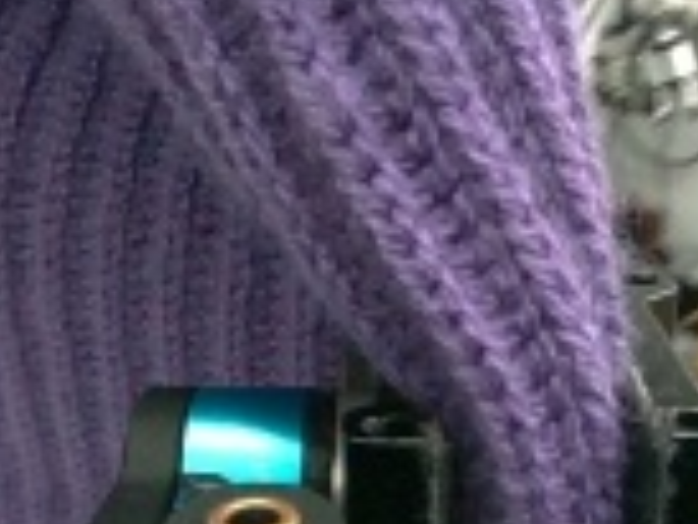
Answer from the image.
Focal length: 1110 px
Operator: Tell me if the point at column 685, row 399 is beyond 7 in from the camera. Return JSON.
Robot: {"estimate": false}
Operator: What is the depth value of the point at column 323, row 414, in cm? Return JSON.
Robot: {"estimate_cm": 8.8}
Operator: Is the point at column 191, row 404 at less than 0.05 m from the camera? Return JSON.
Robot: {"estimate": false}
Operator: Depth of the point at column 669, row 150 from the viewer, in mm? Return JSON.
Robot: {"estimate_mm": 3343}
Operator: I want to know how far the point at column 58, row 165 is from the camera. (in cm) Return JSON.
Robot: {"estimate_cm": 9.9}
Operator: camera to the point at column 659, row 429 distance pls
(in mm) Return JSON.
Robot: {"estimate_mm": 81}
